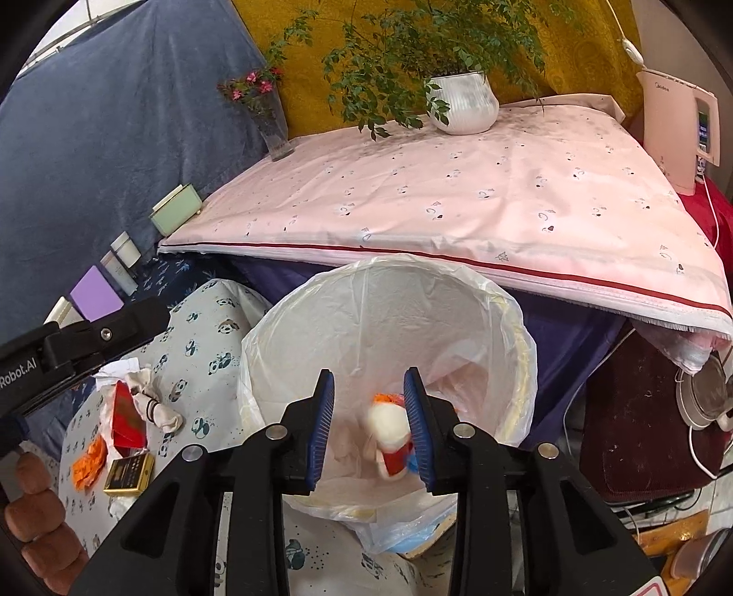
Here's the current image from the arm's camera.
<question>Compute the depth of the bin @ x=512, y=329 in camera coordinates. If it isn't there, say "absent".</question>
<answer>19.1 centimetres.</answer>
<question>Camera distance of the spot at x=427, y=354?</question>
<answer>37.7 centimetres.</answer>
